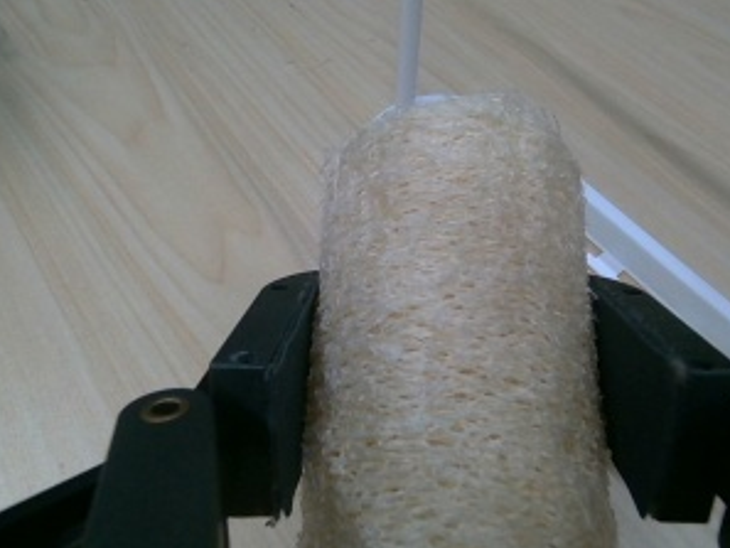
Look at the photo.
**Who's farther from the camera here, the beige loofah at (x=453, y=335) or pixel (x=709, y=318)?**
Pixel (x=709, y=318).

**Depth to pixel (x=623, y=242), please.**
Approximately 18.5 cm.

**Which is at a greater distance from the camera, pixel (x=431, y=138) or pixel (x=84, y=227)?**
Pixel (x=84, y=227).

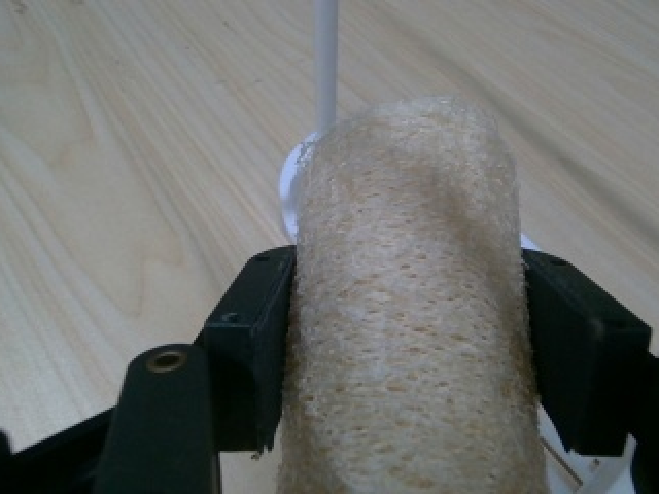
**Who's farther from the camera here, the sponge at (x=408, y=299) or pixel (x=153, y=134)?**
Pixel (x=153, y=134).

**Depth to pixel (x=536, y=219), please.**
Approximately 18.4 cm.

